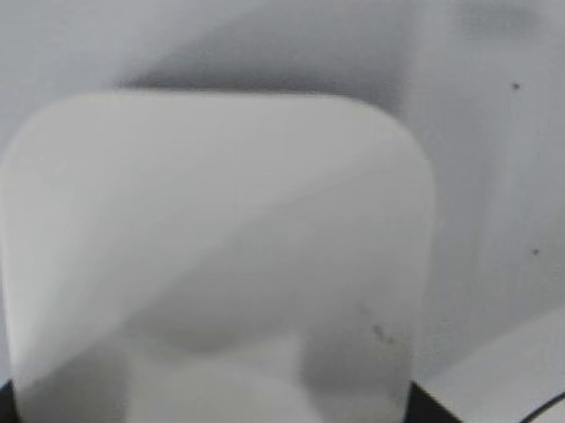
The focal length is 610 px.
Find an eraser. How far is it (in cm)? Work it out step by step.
Pixel: (212, 313)
Opposite edges: (9, 344), (411, 344)
Apparent size = 411 - 9 = 402 px
Actual size ~ 6.0 cm
Distance from the camera = focal length * actual size / apparent size = 610 * 6.0 / 402 = 9.1 cm
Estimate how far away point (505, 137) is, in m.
0.100
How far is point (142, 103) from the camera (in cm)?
8.2
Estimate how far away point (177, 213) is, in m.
0.086
